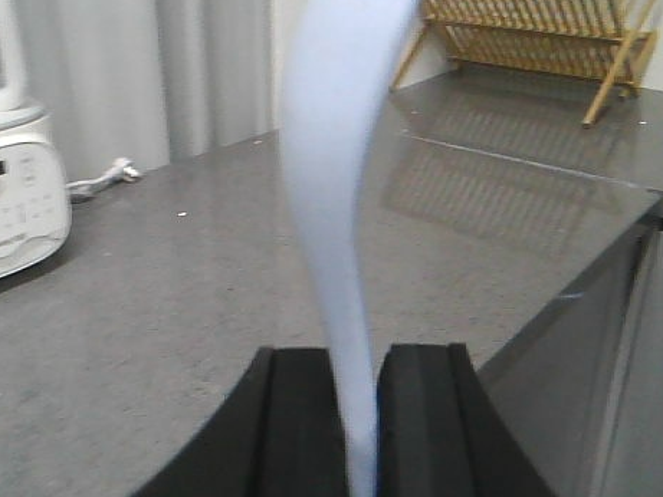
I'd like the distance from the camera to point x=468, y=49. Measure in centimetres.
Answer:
Maybe 154.5 centimetres.
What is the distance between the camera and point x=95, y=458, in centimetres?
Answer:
Somewhere near 53.9 centimetres.
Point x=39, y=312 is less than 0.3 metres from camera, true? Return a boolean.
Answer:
false
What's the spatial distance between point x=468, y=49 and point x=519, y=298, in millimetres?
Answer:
That's roughly 946 millimetres.
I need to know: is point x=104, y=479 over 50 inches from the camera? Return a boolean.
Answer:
false
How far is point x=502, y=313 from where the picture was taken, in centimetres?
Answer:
71.8 centimetres from the camera.
